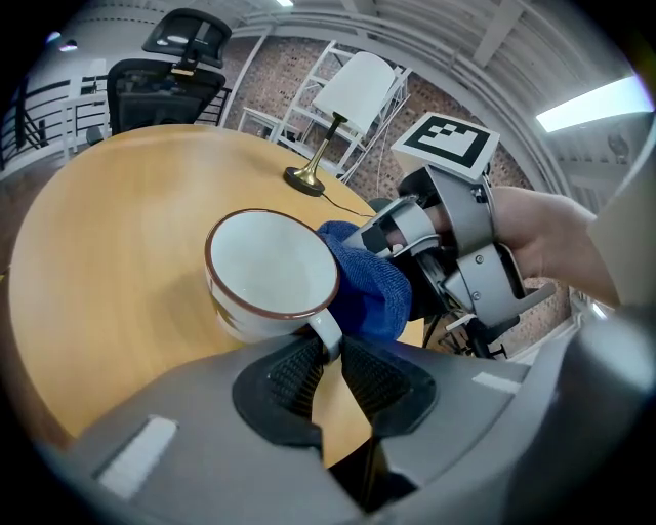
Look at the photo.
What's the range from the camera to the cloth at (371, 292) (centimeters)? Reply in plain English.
In this image, the depth of the cloth at (371, 292) is roughly 9.6 cm.

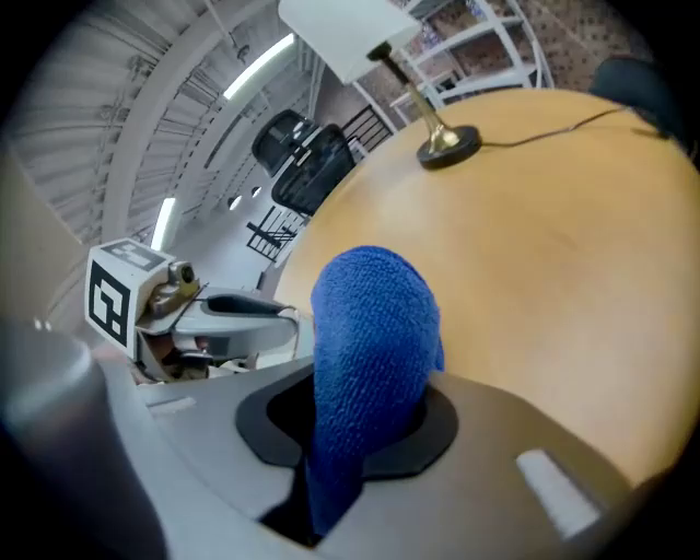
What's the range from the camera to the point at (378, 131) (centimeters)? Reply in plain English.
In this image, the depth of the point at (378, 131) is roughly 251.3 cm.

